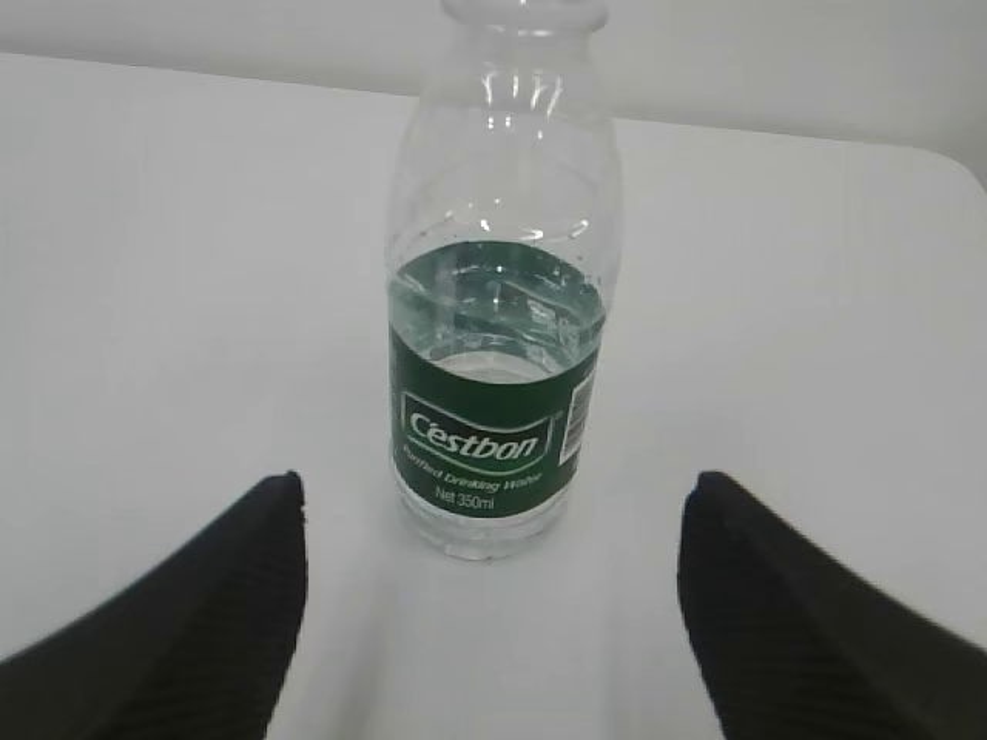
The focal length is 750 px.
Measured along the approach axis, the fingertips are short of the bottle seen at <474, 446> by 6.6 cm.
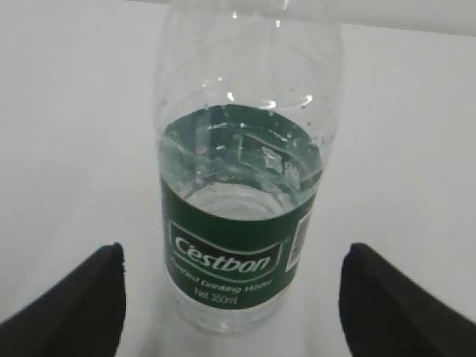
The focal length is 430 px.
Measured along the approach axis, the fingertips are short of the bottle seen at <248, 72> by 24.7 cm.
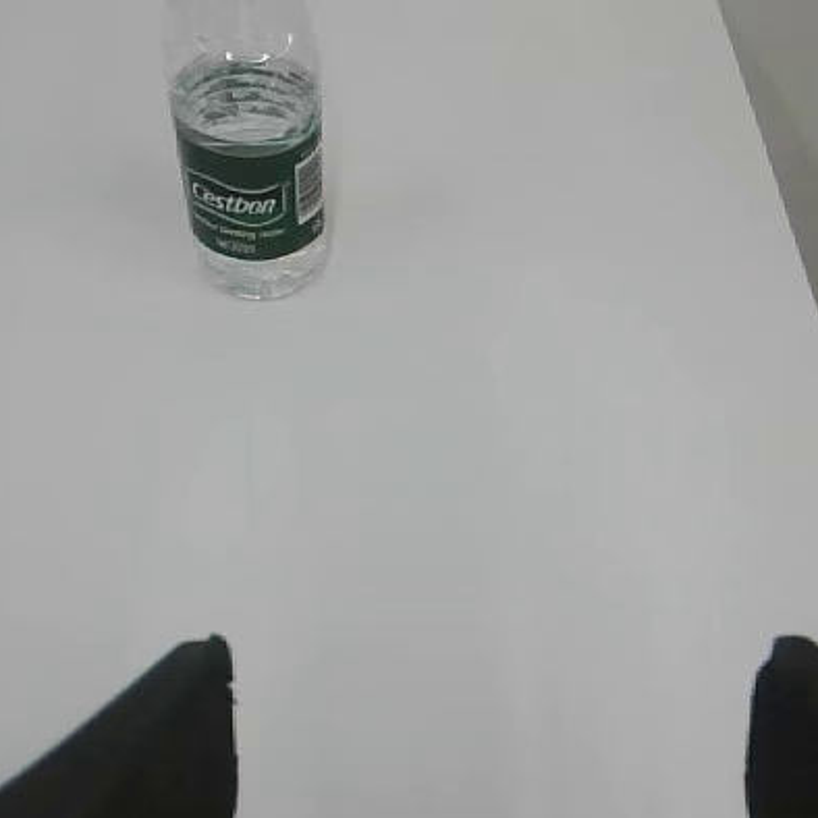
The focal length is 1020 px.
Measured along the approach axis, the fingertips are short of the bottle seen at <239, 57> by 29.6 cm.
